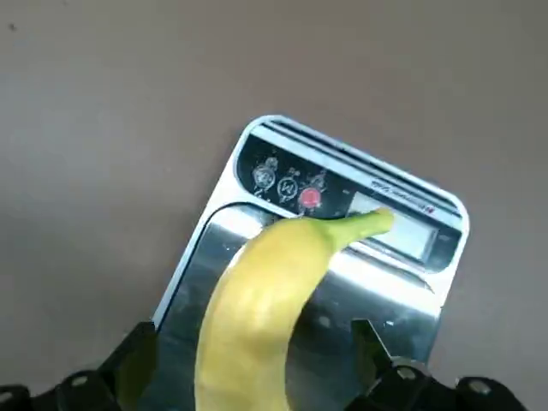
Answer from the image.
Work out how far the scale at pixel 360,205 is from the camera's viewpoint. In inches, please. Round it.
8
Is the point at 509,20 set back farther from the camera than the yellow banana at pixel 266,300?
Yes
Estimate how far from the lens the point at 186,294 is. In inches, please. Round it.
7
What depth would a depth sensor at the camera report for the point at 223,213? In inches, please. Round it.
8
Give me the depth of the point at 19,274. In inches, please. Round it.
8
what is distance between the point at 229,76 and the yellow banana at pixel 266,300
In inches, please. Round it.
6
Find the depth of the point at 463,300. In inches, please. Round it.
9
